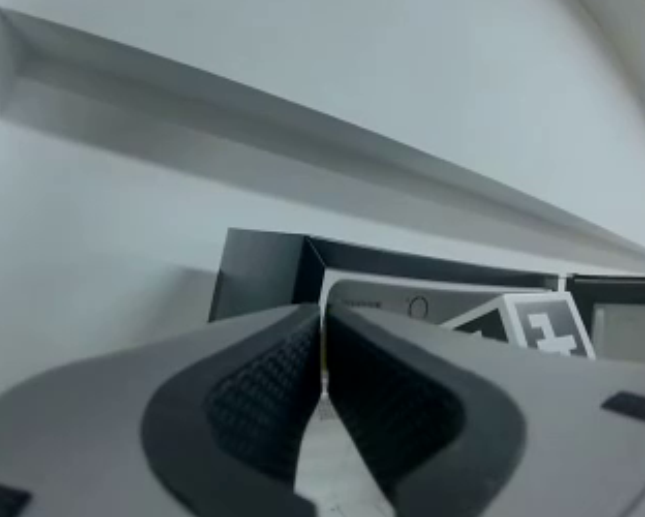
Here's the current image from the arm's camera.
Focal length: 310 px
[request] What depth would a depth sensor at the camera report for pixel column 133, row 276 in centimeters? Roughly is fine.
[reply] The camera is 56 cm from pixel column 133, row 276.
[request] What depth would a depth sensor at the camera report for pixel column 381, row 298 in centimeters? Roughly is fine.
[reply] The camera is 53 cm from pixel column 381, row 298.
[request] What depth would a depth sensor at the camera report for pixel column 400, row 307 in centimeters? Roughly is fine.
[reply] The camera is 55 cm from pixel column 400, row 307.
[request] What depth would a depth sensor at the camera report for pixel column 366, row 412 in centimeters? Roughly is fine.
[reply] The camera is 10 cm from pixel column 366, row 412.
